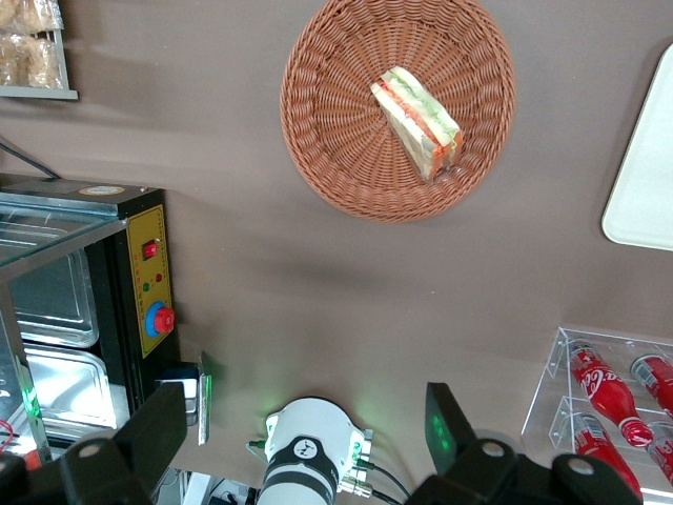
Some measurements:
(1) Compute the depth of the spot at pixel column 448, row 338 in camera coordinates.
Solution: 26.5 inches
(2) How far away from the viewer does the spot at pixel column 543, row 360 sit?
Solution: 26.1 inches
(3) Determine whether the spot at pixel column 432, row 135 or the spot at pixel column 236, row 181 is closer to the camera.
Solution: the spot at pixel column 432, row 135
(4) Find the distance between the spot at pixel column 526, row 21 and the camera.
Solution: 19.9 inches
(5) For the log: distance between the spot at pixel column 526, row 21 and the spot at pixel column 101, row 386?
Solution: 32.0 inches
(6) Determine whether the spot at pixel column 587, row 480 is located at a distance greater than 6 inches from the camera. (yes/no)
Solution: no
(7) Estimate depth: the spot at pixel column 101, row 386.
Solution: 25.9 inches
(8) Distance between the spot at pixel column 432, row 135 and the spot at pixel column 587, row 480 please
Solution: 16.4 inches
